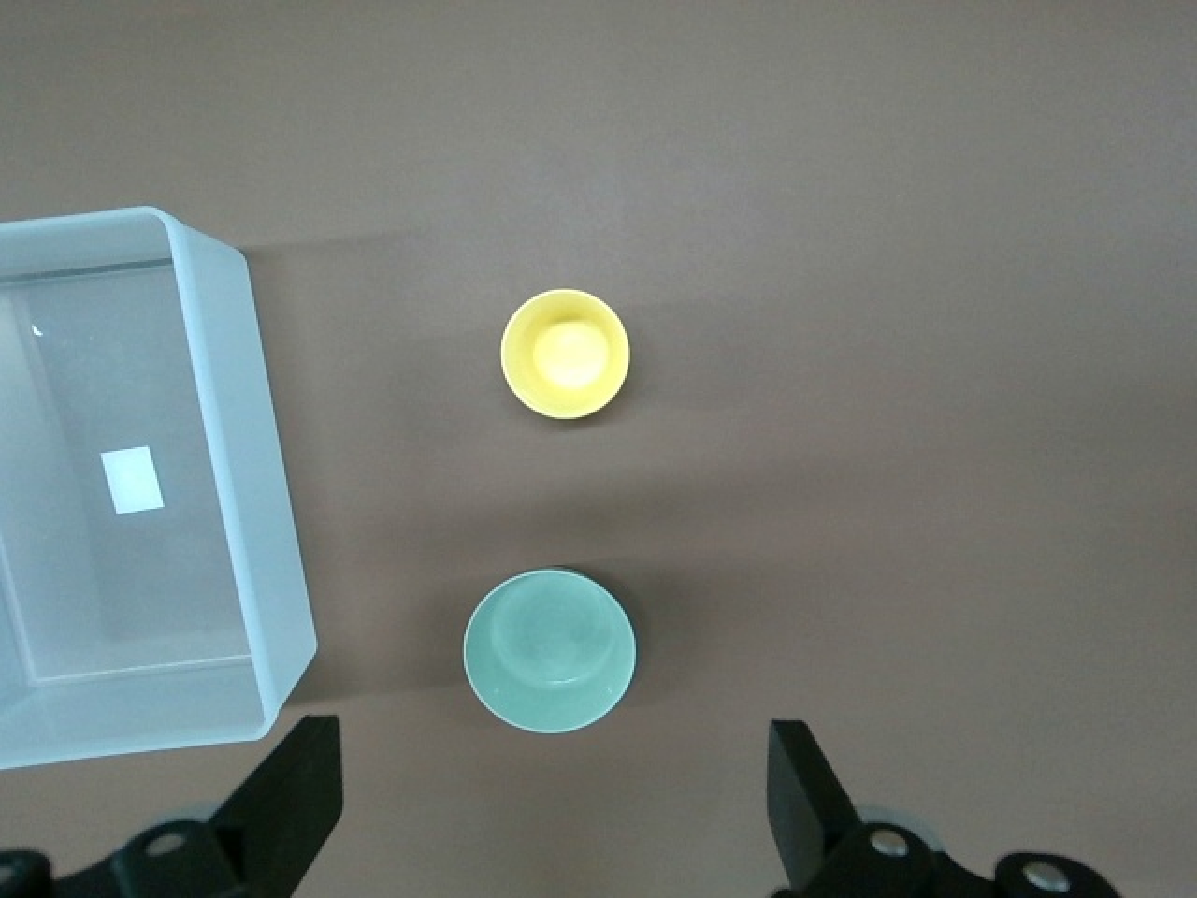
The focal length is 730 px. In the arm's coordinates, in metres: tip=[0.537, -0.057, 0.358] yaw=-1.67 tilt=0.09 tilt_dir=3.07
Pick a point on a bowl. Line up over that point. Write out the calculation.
Bowl: at (550, 640)
Going straight down, the gripper lands at: (588, 451)
Error right in the image ≈ -0.033 m
Error up in the image ≈ -0.144 m
Image right, in the arm's axes = (cos(yaw), sin(yaw)) = (cos(-1.67), sin(-1.67)) = (-0.099, -0.995)
Image up, in the arm's axes = (-sin(yaw), cos(yaw)) = (0.995, -0.099)
Move = error right × image right + error up × image up = -0.033 × (-0.099, -0.995) + (-0.144) × (0.995, -0.099) = (-0.140, 0.047) m
Goal = tip + move = (0.537, -0.057) + (-0.140, 0.047) = (0.397, -0.010) m
Length of the move = √((-0.140)² + 0.047²) = 0.148 m
Lined up to begin with (within 0.02 m)? 0.148 ≥ 0.02, so no
